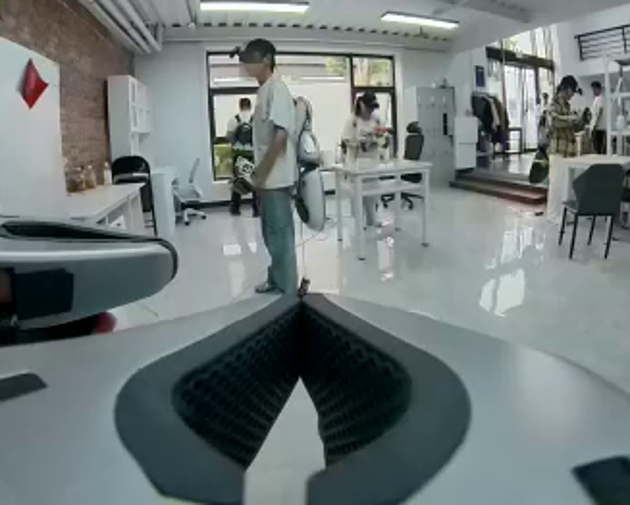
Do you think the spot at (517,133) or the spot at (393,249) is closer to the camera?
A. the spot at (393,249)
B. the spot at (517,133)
A. the spot at (393,249)
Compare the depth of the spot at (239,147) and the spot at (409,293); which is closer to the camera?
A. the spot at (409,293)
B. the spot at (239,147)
A. the spot at (409,293)
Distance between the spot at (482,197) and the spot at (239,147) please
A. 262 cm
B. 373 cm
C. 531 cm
B. 373 cm
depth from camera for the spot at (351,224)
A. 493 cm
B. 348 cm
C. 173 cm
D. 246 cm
B. 348 cm
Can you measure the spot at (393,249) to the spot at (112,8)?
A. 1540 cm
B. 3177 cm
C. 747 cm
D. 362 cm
D. 362 cm
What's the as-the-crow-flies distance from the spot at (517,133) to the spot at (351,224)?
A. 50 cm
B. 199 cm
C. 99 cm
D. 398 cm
D. 398 cm
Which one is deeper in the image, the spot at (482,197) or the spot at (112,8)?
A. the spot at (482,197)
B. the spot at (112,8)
A. the spot at (482,197)
